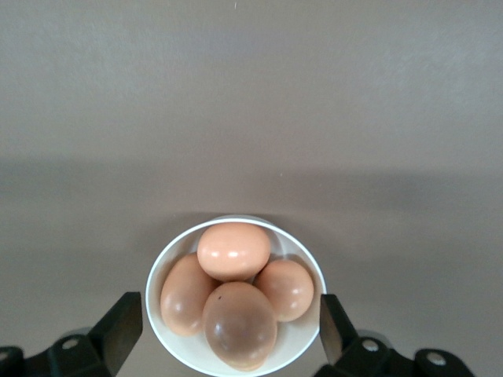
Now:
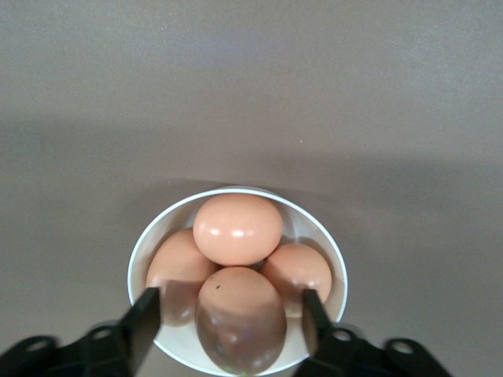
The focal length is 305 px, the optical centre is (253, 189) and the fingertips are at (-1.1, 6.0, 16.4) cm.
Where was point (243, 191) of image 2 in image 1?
[236, 220]
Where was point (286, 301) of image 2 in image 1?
[276, 306]
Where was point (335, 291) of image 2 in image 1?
[317, 298]
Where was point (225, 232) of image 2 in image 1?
[223, 254]
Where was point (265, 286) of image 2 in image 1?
[257, 295]
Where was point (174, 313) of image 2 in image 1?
[186, 324]
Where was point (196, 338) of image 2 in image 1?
[204, 343]
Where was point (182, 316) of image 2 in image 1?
[193, 326]
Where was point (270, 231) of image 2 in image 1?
[260, 251]
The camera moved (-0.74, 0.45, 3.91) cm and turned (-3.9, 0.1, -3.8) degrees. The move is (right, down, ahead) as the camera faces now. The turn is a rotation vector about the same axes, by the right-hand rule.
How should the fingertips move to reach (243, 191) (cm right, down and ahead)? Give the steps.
Match in image 1: (236, 220)
Lens distortion: small
Corrected for the turn = (236, 220) rotated by (3.9, -0.1, 3.8) degrees = (234, 198)
Disparity in x = 234 - 243 = -9 px, too small to triangulate
Depth by eye ~ 15.0 cm
Right of the camera = (x - centre x) * depth / focal length = (243 - 253) * 15.0 / 305 = -0.5 cm
Down from the camera = (y - centre y) * depth / focal length = (191 - 189) * 15.0 / 305 = 0.1 cm
From the fingertips = (right, down, depth) - fingertips = (-0.5, 0.1, 15.0) - (-1.1, 6.0, 16.4) = (0.6, -5.9, -1.4) cm
Between the fingers? no
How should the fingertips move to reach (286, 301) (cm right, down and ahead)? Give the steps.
Match in image 1: (276, 306)
Lens distortion: small
Corrected for the turn = (276, 306) rotated by (3.9, -0.1, 3.8) degrees = (268, 284)
Disparity in x = 268 - 286 = -18 px
Pixels from centre = 268 - 253 = 15 px
Depth = (focal length * move right - pixels from centre * move ahead) / disparity = (305 * (-0.74) - 15 * 3.91) / (-18) = (-225.7 - 58.65) / (-18) = -284.35 / (-18) = 15.8 cm
Right of the camera = (x - centre x) * depth / focal length = (286 - 253) * 15.8 / 305 = 1.7 cm
Down from the camera = (y - centre y) * depth / focal length = (301 - 189) * 15.8 / 305 = 5.8 cm
From the fingertips = (right, down, depth) - fingertips = (1.7, 5.8, 15.8) - (-1.1, 6.0, 16.4) = (2.8, -0.2, -0.6) cm
Between the fingers? maybe
